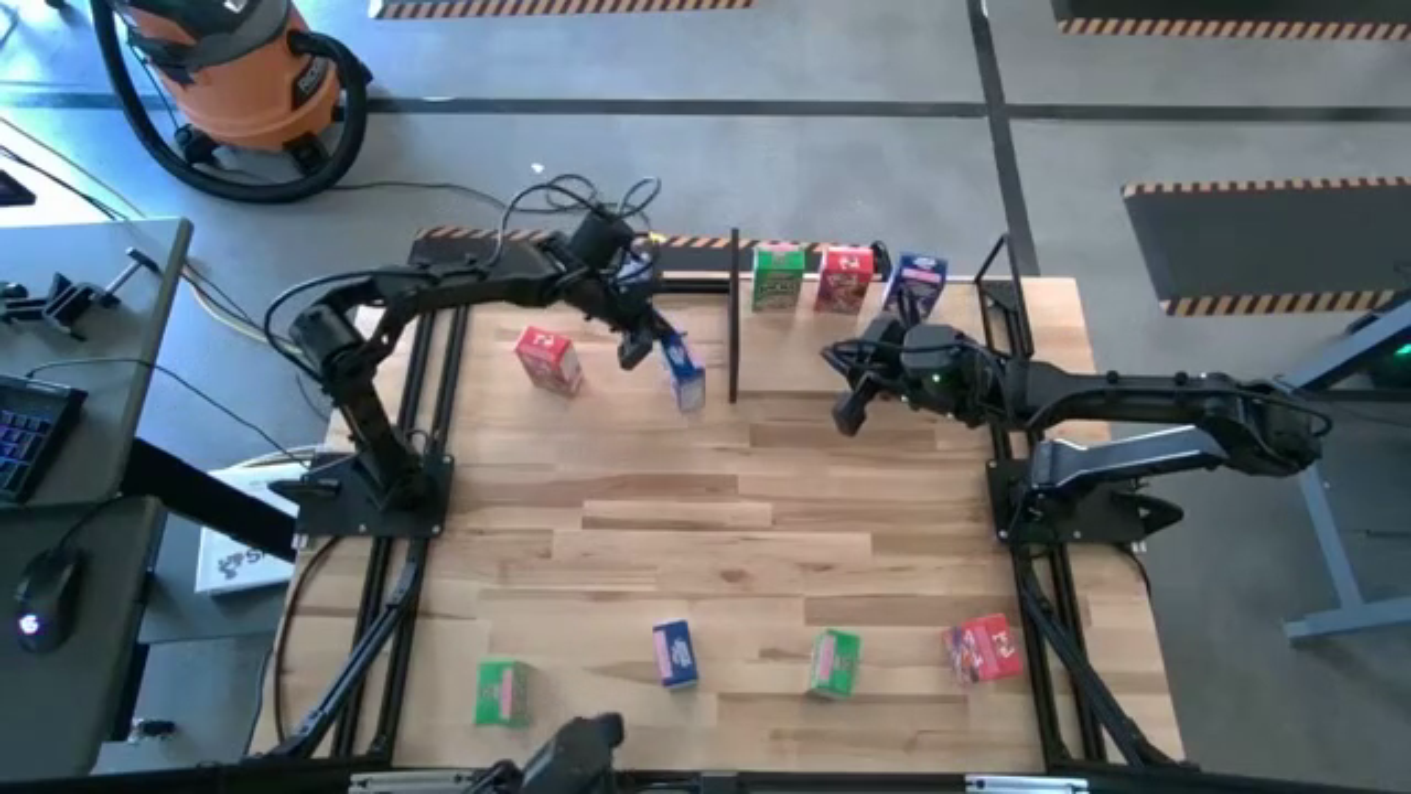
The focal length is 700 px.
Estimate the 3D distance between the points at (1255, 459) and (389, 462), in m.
0.971
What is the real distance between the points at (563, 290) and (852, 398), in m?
0.378
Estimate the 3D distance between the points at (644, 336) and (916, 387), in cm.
35.2
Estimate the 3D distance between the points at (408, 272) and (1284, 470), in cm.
91.5
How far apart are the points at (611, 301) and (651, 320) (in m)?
0.064
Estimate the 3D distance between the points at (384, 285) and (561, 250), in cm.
23.7
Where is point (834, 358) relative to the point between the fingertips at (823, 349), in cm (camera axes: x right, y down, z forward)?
0.9, 1.3, -2.9
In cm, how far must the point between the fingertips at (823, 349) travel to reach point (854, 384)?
7.9
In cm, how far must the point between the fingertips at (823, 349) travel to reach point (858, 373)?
7.9
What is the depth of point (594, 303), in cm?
94.1
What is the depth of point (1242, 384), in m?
0.692
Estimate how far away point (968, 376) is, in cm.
76.2
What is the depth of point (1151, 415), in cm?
71.3
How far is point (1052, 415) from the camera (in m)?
0.752
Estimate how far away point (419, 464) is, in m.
0.939
